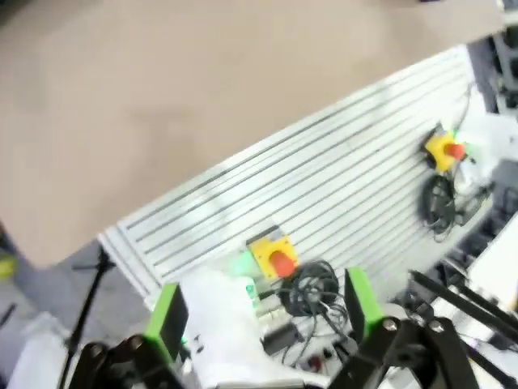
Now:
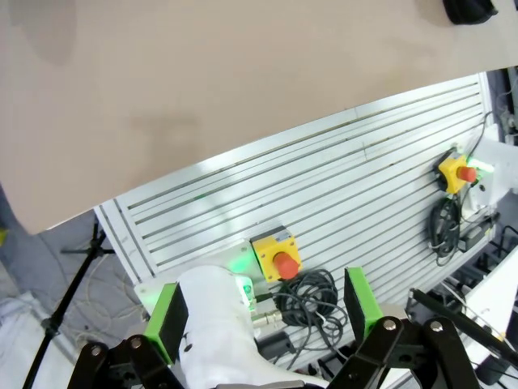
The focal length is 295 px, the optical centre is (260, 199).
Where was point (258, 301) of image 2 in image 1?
[261, 298]
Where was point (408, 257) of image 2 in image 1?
[405, 237]
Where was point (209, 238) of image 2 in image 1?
[207, 245]
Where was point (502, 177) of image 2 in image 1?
[492, 148]
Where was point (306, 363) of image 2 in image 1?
[319, 347]
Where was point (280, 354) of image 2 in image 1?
[290, 344]
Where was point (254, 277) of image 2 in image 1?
[255, 276]
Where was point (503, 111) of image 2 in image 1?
[491, 72]
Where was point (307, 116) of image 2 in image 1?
[282, 123]
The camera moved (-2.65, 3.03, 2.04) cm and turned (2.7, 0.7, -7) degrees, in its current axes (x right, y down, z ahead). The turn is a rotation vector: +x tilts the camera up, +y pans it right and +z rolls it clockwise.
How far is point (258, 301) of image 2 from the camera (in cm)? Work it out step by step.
Match in image 1: (261, 298)
Lens distortion: small
Without the rotation = (261, 298) rotated by (-2.7, -0.7, 7) degrees = (244, 313)
Shift in x = 244 − 258 = -14 px
Pixels from centre = 244 − 260 = -16 px
Depth = (focal length × move right − pixels from centre × move ahead) ÷ shift = (295 × (-2.65) − (-16) × 2.04) ÷ (-14) = (-781.75 − (-32.64)) ÷ (-14) = -749.11 ÷ (-14) = 53.5 cm
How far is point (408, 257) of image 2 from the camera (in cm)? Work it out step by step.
Match in image 1: (405, 237)
Lens distortion: too large to triangulate
Depth by eye ≈ 70.9 cm
